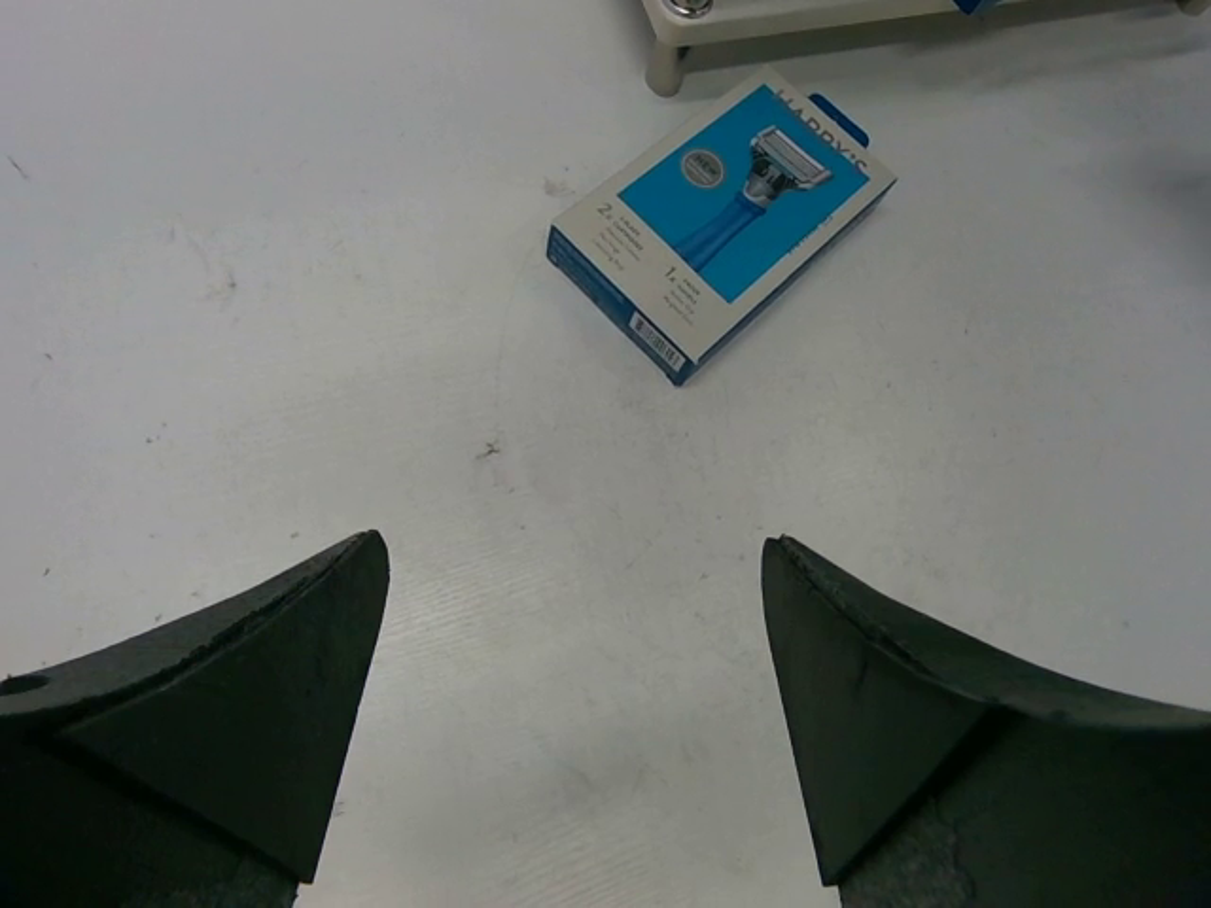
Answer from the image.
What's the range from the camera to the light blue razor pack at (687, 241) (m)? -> Around 0.414 meters.
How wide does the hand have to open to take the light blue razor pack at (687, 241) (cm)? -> Around 10.9 centimeters.
